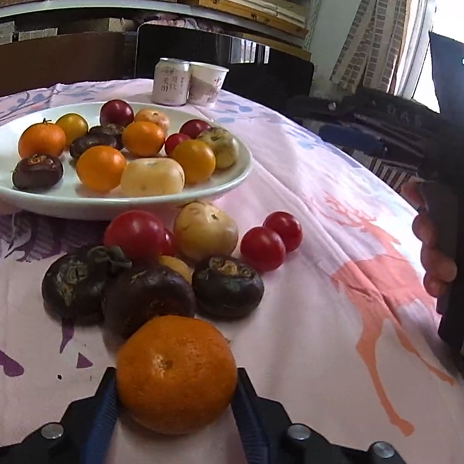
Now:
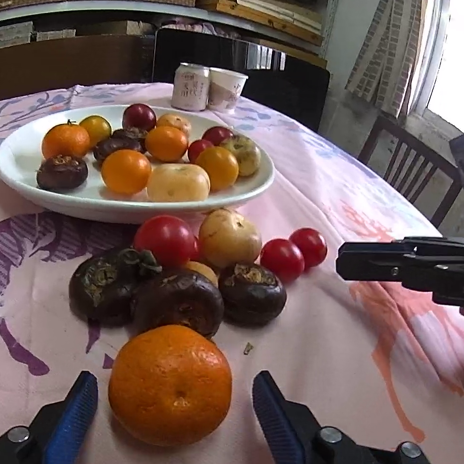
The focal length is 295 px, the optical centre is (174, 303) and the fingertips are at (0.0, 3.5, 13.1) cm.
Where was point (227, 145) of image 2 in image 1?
[204, 138]
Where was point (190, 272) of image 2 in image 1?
[160, 267]
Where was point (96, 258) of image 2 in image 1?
[67, 257]
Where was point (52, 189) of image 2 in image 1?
[27, 189]
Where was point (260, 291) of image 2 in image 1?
[235, 284]
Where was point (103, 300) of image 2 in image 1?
[75, 299]
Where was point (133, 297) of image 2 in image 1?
[103, 294]
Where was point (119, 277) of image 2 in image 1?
[91, 275]
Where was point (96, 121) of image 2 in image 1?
[73, 119]
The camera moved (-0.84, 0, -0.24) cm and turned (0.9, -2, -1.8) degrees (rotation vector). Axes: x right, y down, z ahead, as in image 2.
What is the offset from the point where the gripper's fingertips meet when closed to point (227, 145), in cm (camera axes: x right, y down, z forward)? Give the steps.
In image 1: (204, 138)
Lens distortion: too large to triangulate
Depth ≈ 23.8 cm
Right of the camera ≈ 4.8 cm
Down from the camera ≈ -14.3 cm
Offset = (right, down, depth) − fingertips = (4.8, -14.3, 23.8) − (0.0, 3.5, 13.1) = (4.8, -17.8, 10.7) cm
Between the fingers? no
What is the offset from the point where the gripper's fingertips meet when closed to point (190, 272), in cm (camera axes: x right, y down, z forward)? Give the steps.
In image 1: (160, 267)
Lens distortion: small
With the camera's turn undone = (160, 267) rotated by (-0.9, 2, 1.8) degrees = (171, 271)
Shift in x = 171 − 190 = -19 px
Pixels from centre = 171 − 174 = -3 px
Depth = (focal length × move right − pixels from centre × move ahead) / shift = (295 × (-0.84) − (-3) × (-0.24)) / (-19) = (-247.8 − 0.72) / (-19) = -248.52 / (-19) = 13.1 cm
Right of the camera = (x − centre x) × depth / focal length = (190 − 174) × 13.1 / 295 = 0.7 cm
Down from the camera = (y − centre y) × depth / focal length = (272 − 303) × 13.1 / 295 = -1.4 cm
Offset = (right, down, depth) − fingertips = (0.7, -1.4, 13.1) − (0.0, 3.5, 13.1) = (0.7, -4.9, 0.0) cm
Between the fingers? no
